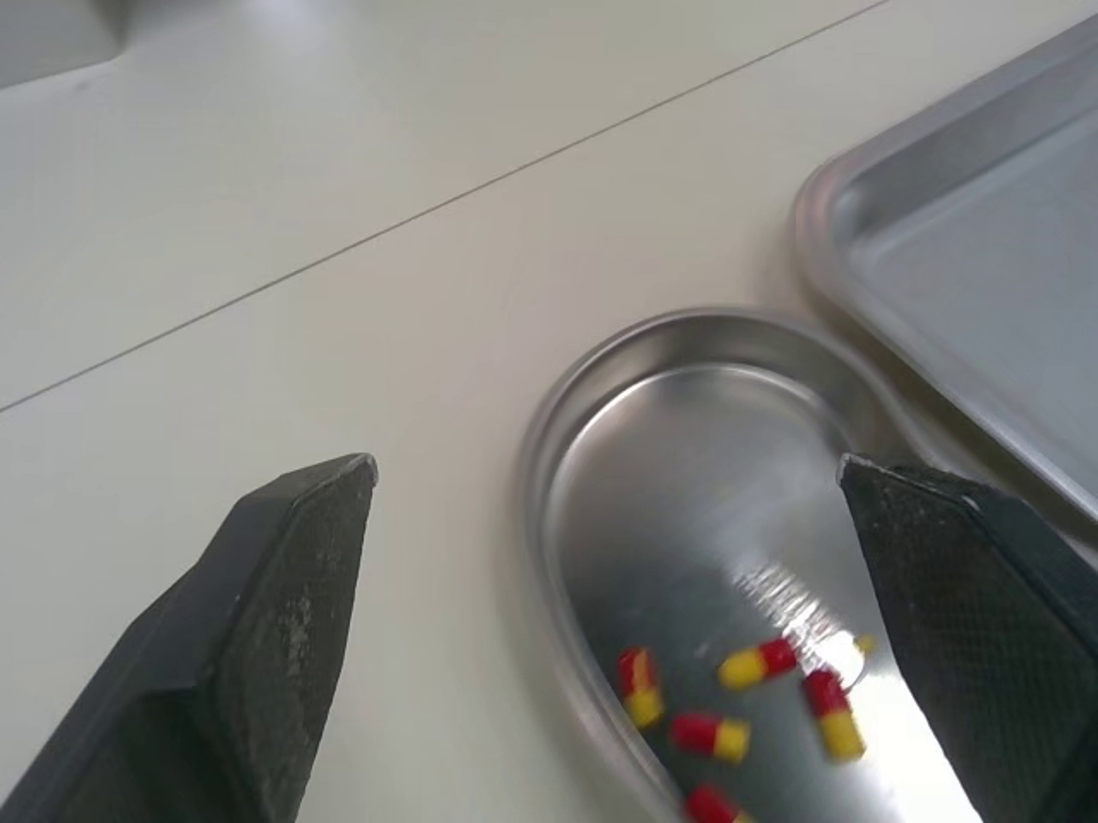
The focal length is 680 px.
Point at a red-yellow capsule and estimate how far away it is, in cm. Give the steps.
Pixel: (748, 667)
Opposite edges: (720, 678), (791, 650)
Apparent span = sqrt((791 - 720)**2 + (678 - 650)**2) = 76 px
Actual span ~ 2.0 cm
Depth = focal length * actual span / apparent span = 680 * 2.0 / 76 = 17.9 cm
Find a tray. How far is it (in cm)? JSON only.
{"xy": [951, 232], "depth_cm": 24.0}
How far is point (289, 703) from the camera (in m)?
0.07
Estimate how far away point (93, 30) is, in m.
0.38
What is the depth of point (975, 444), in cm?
18.0
